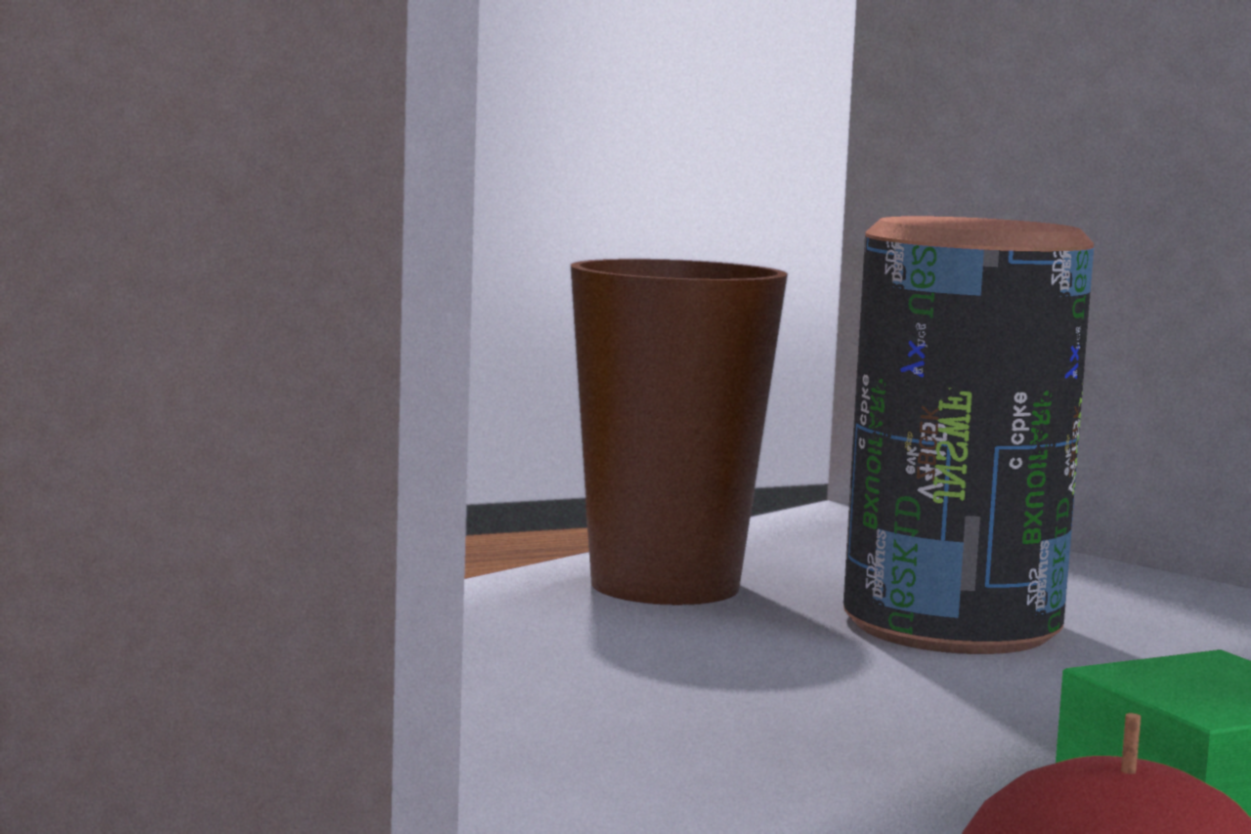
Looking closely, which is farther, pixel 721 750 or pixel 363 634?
pixel 721 750

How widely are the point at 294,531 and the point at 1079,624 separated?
0.35 m

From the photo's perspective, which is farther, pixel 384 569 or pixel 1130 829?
pixel 1130 829

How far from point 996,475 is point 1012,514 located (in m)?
0.01

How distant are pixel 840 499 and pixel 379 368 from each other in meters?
0.49

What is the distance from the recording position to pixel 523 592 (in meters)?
0.61

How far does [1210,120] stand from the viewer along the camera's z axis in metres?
0.65

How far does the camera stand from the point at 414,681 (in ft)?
0.96

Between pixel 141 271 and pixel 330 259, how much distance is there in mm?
50

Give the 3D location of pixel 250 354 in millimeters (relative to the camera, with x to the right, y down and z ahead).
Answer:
(-59, -10, 306)

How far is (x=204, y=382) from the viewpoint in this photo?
1.035 ft

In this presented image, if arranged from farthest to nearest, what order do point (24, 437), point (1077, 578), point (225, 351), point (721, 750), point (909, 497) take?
point (1077, 578), point (909, 497), point (721, 750), point (24, 437), point (225, 351)

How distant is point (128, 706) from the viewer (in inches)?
13.39

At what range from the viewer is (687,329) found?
57.9 centimetres

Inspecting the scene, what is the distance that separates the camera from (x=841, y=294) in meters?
0.75

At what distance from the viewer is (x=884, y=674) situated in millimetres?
539

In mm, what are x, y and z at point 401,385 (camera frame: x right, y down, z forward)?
(-33, -5, 283)
